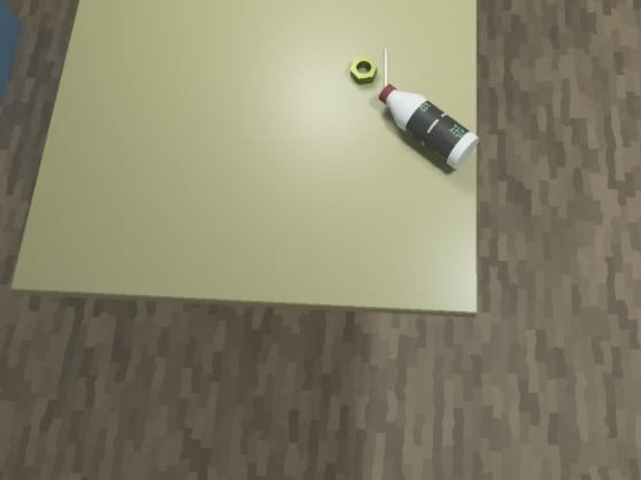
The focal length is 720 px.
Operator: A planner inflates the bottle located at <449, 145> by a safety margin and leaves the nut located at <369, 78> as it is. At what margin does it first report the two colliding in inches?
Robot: 1.4
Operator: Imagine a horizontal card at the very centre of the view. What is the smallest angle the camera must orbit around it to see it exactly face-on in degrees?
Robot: 19
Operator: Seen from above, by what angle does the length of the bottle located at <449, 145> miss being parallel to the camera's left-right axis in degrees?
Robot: 42
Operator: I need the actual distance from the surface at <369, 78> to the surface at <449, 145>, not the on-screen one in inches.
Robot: 7.3
